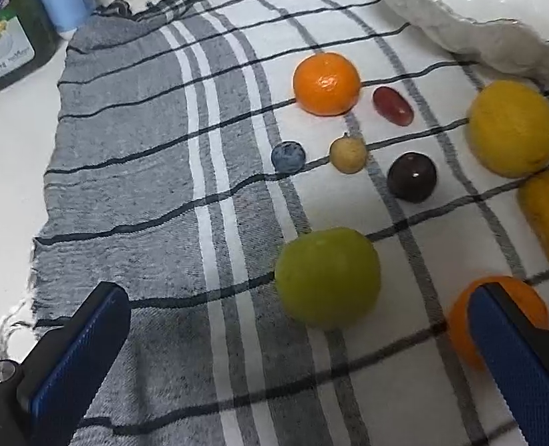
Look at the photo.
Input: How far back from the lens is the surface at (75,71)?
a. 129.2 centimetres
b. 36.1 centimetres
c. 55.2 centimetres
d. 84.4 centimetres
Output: b. 36.1 centimetres
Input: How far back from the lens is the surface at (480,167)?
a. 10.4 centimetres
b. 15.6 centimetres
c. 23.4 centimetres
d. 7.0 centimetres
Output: c. 23.4 centimetres
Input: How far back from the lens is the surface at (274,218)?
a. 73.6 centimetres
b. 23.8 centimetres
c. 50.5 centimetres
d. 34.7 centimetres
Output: b. 23.8 centimetres
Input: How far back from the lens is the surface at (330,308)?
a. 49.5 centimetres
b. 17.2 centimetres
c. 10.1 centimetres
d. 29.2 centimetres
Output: b. 17.2 centimetres
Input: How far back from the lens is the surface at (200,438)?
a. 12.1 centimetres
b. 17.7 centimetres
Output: b. 17.7 centimetres
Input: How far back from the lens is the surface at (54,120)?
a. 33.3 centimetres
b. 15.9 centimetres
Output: a. 33.3 centimetres
